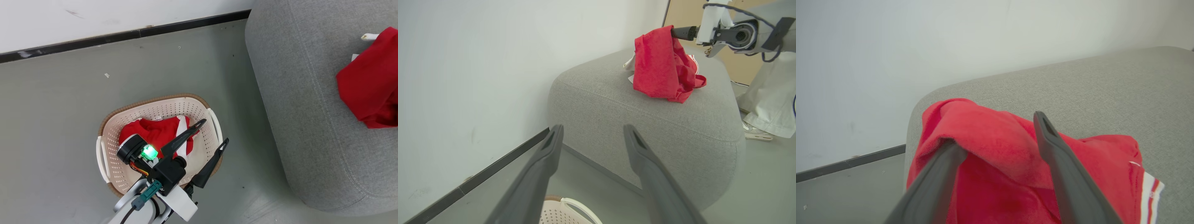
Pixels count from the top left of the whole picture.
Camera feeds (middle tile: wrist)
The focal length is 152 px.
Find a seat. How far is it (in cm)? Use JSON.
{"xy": [646, 124], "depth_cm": 34.2}
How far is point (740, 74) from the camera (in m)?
1.275
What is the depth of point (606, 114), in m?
0.386
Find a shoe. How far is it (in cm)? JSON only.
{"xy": [753, 134], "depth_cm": 74.5}
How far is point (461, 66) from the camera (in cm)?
34.8
